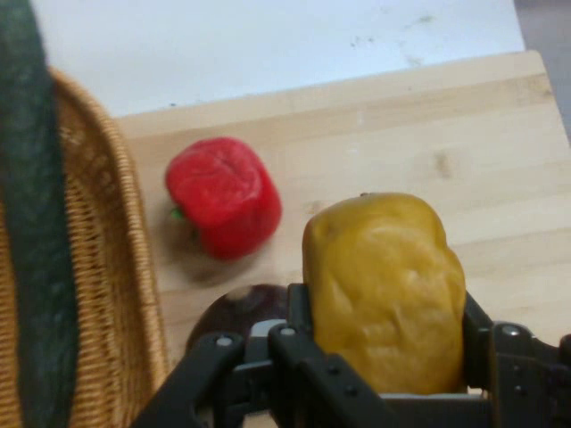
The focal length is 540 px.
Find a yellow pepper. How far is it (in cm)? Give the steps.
Pixel: (385, 290)
Endpoints: (310, 293), (466, 293)
Apparent span = 466 - 310 = 156 px
Real span ≈ 4.4 cm
Depth = focal length * real span / apparent span = 540 * 4.4 / 156 = 15.2 cm
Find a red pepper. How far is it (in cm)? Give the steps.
Pixel: (223, 195)
Endpoints: (192, 144), (260, 246)
Apparent span = sqrt((260 - 192)^2 + (246 - 144)^2) = 123 px
Real span ≈ 7.8 cm
Depth = focal length * real span / apparent span = 540 * 7.8 / 123 = 34.2 cm
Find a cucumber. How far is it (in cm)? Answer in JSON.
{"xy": [35, 232], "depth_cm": 31.5}
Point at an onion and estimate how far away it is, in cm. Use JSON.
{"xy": [241, 313], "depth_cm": 31.1}
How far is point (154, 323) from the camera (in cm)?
29.5
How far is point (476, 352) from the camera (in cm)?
14.3
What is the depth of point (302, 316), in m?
0.151
